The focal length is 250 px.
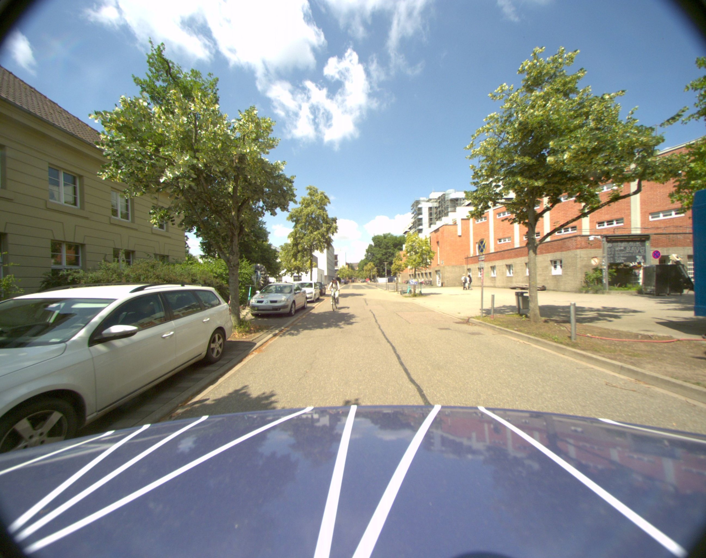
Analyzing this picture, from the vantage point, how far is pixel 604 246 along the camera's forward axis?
53.7 feet

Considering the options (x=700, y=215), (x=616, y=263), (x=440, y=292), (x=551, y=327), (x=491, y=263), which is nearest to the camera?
(x=700, y=215)

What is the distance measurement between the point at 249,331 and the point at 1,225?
32.7 ft

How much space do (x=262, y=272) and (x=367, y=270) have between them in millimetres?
56696

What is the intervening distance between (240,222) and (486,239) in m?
34.1

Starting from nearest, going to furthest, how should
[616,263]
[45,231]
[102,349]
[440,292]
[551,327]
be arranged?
[102,349], [551,327], [45,231], [616,263], [440,292]

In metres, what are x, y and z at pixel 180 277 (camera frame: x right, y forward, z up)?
(-8.00, 11.39, 0.19)

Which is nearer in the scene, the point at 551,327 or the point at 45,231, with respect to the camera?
the point at 551,327

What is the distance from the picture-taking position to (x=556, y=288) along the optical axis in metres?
19.8

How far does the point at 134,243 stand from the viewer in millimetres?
14034

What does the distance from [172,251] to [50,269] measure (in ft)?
22.8

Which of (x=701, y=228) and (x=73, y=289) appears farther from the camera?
(x=73, y=289)

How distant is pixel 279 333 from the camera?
25.2 feet

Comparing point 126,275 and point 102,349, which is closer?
point 102,349

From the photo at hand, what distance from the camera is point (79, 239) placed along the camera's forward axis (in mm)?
11196

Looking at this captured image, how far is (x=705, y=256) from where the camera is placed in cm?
494

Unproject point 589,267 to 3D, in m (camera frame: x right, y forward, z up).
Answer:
(16.85, 17.80, 0.98)

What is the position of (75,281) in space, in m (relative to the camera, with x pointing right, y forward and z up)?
(-8.71, 7.75, 0.02)

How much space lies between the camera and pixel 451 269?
35.7 meters

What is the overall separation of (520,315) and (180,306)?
10324 millimetres

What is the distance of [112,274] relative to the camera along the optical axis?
317 inches

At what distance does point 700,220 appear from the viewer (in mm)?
5005

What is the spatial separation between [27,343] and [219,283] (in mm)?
11106
